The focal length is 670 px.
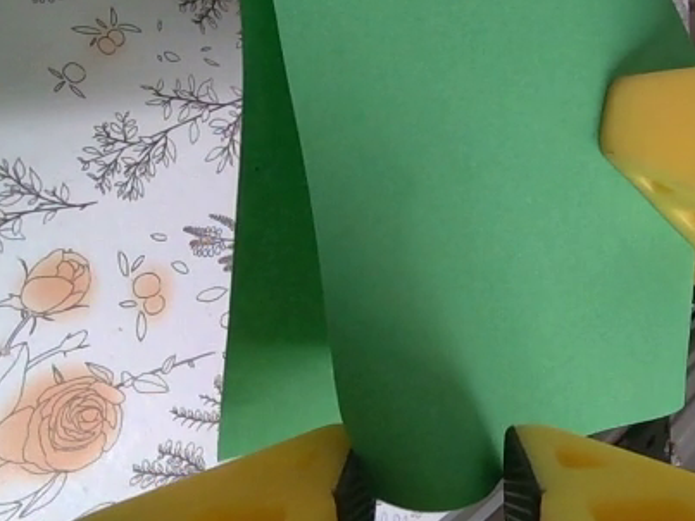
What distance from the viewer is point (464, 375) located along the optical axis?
4.12 inches

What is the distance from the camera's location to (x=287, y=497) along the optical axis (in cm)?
7.3

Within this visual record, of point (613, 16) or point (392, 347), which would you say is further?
point (613, 16)

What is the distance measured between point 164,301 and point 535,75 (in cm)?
14.4

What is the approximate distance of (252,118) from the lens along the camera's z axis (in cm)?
10.3

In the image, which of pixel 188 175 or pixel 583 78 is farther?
pixel 188 175

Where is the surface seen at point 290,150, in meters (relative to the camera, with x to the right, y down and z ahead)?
(-0.009, -0.017, 0.106)

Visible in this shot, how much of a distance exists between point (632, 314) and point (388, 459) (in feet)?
0.206

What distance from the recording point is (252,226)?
0.355ft

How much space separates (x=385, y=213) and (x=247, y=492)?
43mm

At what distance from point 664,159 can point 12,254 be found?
16.0 cm

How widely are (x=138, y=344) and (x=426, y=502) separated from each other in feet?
0.446

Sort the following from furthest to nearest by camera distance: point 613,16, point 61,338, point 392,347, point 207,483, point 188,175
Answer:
point 188,175 → point 61,338 → point 613,16 → point 392,347 → point 207,483

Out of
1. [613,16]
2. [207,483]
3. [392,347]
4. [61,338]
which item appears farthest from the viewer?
[61,338]

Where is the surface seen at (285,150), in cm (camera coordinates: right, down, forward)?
(-1.0, -1.7, 10.6)

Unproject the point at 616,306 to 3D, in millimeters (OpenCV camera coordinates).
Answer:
(52, 9, 126)

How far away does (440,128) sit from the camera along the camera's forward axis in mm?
103

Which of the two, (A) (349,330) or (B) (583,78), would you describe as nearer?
(A) (349,330)

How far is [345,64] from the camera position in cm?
9.5

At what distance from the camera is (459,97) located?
0.104 meters

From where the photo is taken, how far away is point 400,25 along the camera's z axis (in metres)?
0.099

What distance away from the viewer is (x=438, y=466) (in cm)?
9.9
